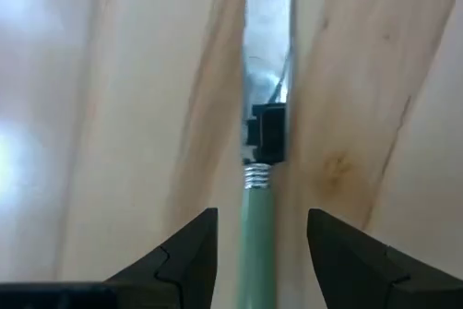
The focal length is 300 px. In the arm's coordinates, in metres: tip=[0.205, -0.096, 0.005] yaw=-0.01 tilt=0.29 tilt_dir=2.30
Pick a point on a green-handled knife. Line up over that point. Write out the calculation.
Green-handled knife: pixel (257, 231)
Going straight down, the gripper lands at: (268, 210)
Error right in the picture ≈ -0.005 m
Error up in the picture ≈ -0.009 m
Picture right, in the arm's axes = (cos(yaw), sin(yaw)) = (cos(-0.01), sin(-0.01)) = (1.000, -0.010)
Picture up, in the arm's axes = (-sin(yaw), cos(yaw)) = (0.010, 1.000)
Move = error right * picture right + error up * picture up = -0.005 * (1.000, -0.010) + (-0.009) * (0.010, 1.000) = (-0.005, -0.009) m
Target = tip + move = (0.205, -0.096) + (-0.005, -0.009) = (0.200, -0.105) m
Length of the move = sqrt((-0.005)^2 + (-0.009)^2) = 0.010 m
Already lined up (within 0.02 m)? 0.010 < 0.02, so yes
